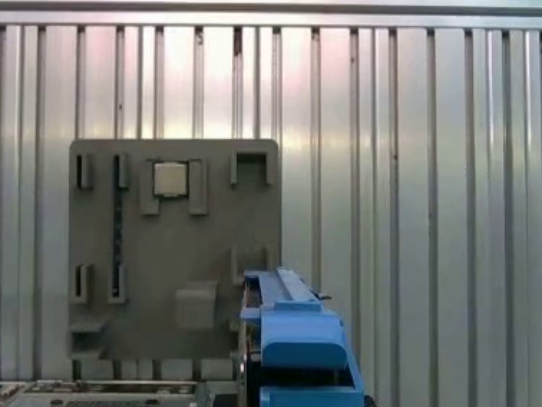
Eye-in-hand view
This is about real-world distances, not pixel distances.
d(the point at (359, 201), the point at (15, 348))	37.6 cm
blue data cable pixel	not found
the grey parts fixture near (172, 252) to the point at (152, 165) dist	8.8 cm
